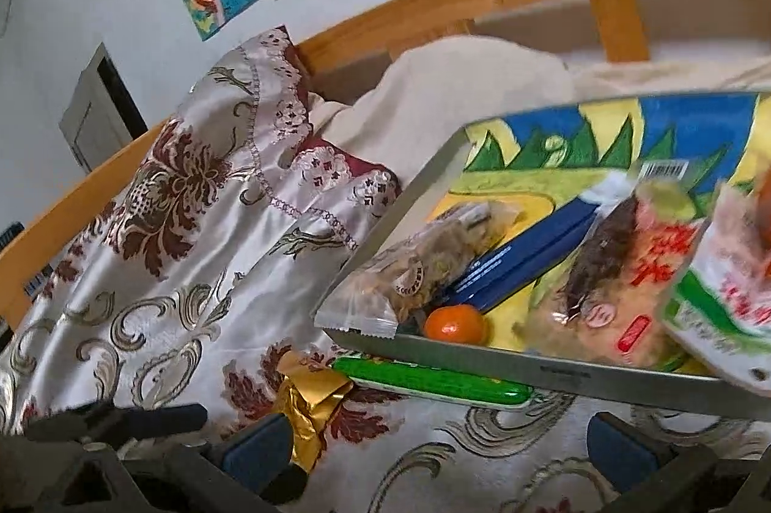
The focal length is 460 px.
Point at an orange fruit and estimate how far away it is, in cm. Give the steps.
Position in the image: (457, 325)
Edges: (425, 322), (488, 326)
Size in the image = √((488 − 425)² + (326 − 322)²) = 63 px
Real size ≈ 3.5 cm
Distance from the camera = focal length × real size ÷ size in the image = 460 × 3.5 ÷ 63 = 25.6 cm
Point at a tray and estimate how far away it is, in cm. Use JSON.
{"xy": [527, 368], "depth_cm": 21.0}
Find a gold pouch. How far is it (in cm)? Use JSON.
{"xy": [313, 411], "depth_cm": 27.7}
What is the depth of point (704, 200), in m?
0.250
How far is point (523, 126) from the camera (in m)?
0.385
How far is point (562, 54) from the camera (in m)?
0.428
